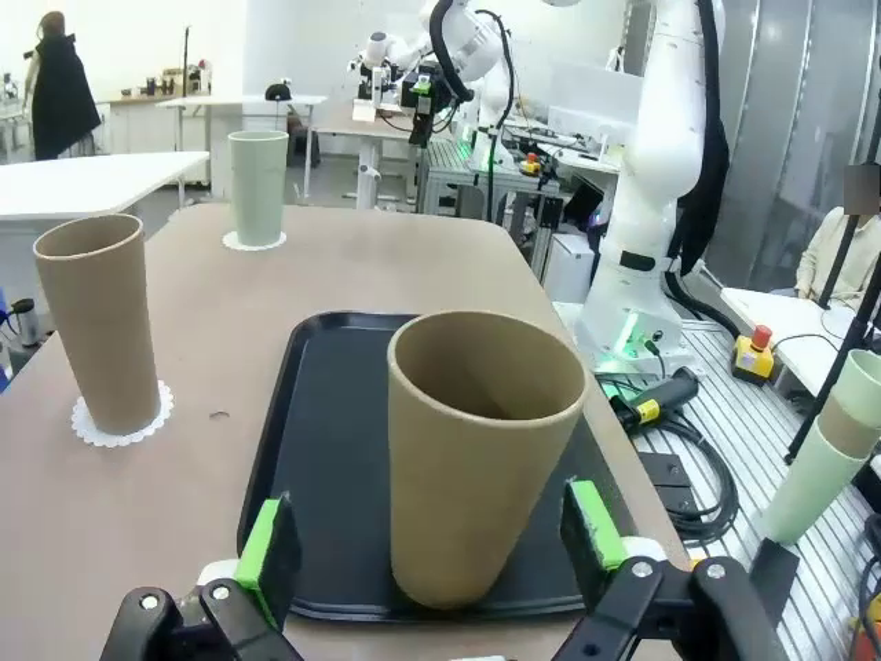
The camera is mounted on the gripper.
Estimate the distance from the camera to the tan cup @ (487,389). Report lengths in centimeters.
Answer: 25.8 centimetres
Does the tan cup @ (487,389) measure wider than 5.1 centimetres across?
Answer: yes
